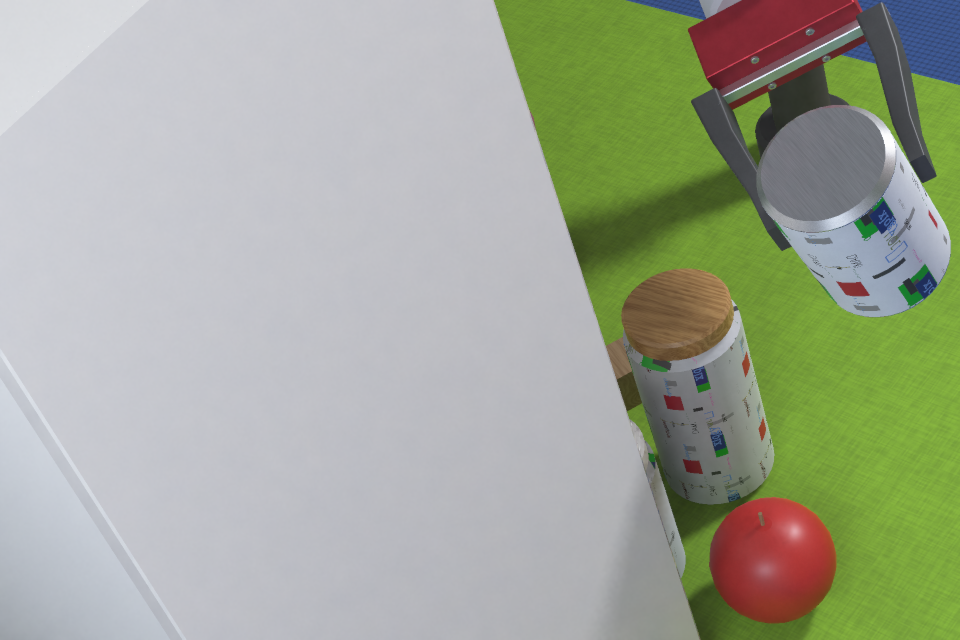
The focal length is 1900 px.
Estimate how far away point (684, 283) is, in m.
1.16
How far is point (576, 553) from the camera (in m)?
0.97
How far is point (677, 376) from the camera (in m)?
1.14
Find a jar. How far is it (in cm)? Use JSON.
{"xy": [697, 385], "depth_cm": 114.4}
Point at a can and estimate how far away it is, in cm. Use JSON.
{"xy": [854, 210], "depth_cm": 94.6}
